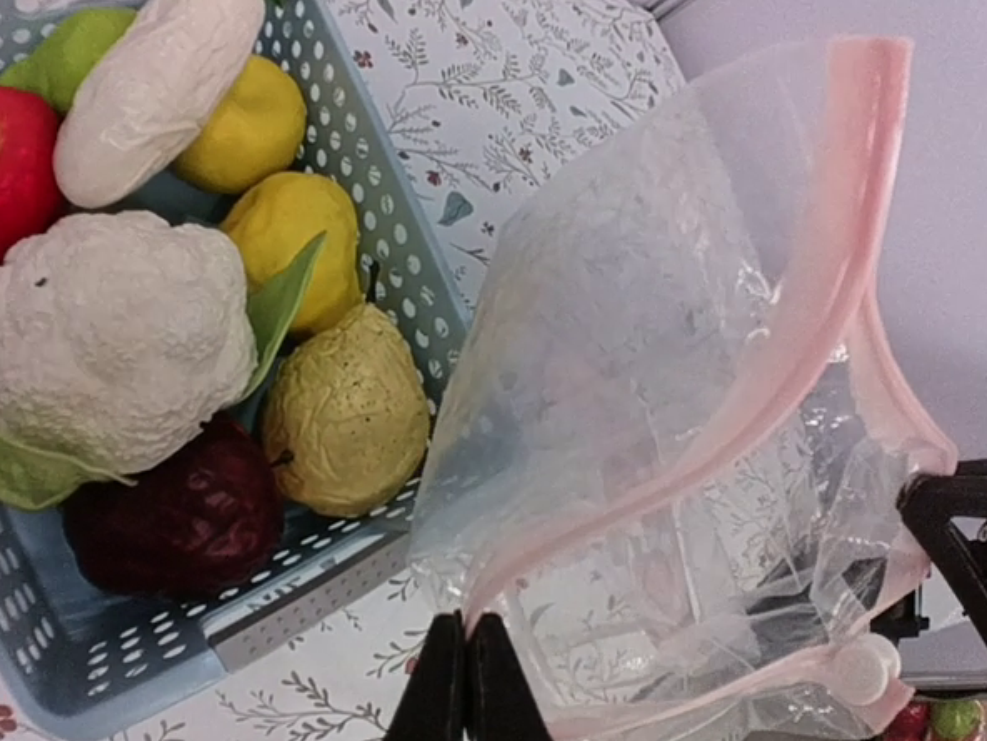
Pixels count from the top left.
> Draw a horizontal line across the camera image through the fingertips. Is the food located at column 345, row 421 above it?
yes
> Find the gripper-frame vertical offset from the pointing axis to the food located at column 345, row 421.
down by 2.6 cm
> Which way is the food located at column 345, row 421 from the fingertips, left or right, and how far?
left by 4.5 cm
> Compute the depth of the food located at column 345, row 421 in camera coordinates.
20.6 cm
